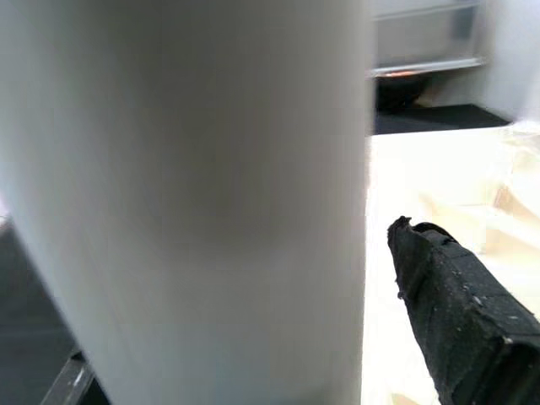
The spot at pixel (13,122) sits 3.8 centimeters from the camera.
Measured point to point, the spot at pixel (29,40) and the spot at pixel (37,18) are 0.2 centimeters apart.
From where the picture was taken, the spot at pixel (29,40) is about 3.4 centimeters away.
